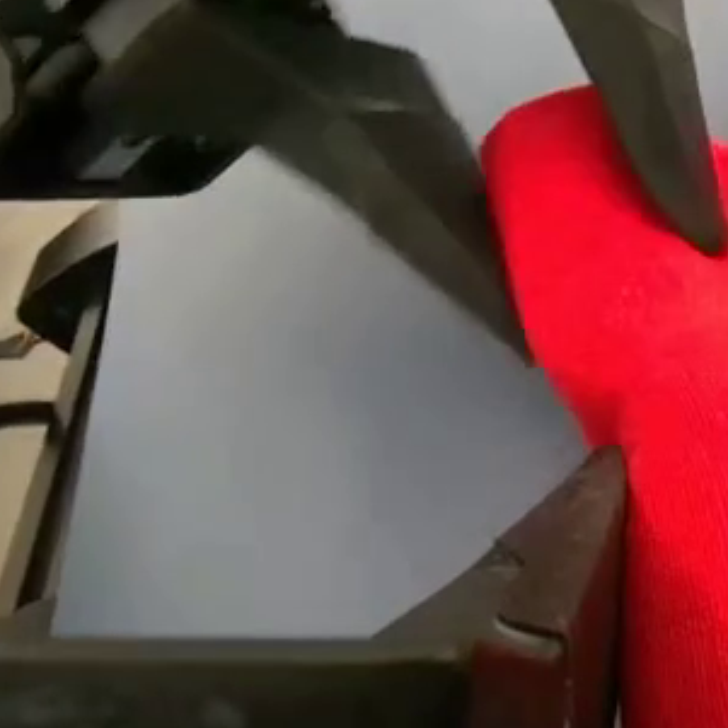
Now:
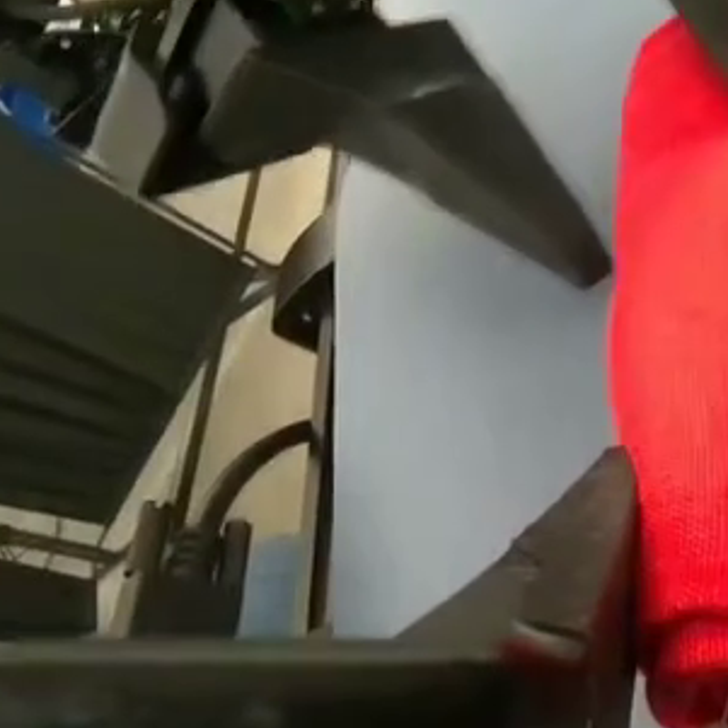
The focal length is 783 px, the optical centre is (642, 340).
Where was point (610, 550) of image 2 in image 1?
on the gripper
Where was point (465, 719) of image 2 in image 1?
on the gripper
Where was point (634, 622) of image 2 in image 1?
on the gripper
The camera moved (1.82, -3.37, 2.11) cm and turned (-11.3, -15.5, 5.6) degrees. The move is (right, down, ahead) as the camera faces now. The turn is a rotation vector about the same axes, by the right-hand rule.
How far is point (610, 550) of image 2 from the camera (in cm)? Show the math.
Same point in image 1: it moves with the camera, so can't triangulate
Depth ≈ 7.3 cm
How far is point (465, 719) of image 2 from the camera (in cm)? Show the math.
Same point in image 1: it moves with the camera, so can't triangulate
Depth ≈ 3.5 cm
